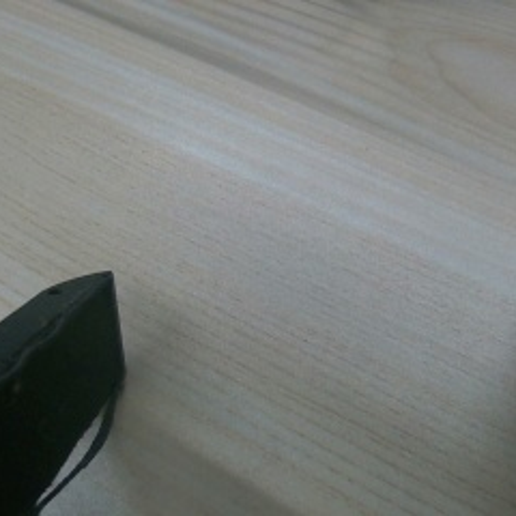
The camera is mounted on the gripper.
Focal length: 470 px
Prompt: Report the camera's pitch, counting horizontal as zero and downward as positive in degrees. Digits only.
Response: 62

